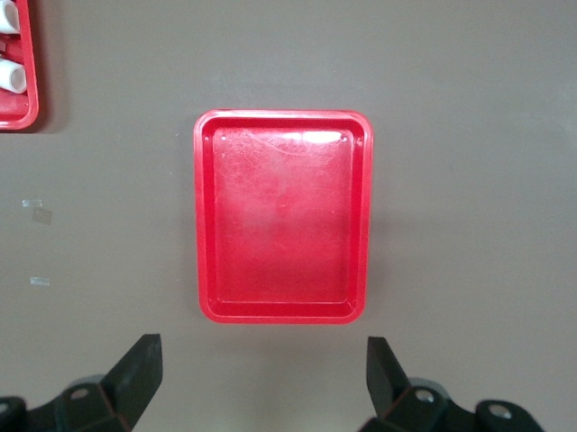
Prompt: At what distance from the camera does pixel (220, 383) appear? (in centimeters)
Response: Estimated at 60.6 cm.

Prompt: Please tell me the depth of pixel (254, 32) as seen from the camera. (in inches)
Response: 20.3 in from the camera.

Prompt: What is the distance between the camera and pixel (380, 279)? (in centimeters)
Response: Somewhere near 57.6 cm.

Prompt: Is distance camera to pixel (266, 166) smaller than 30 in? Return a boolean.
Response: true

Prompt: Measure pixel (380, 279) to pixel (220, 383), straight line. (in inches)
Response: Around 13.1 in, point to point.

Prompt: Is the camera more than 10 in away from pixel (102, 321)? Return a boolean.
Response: true

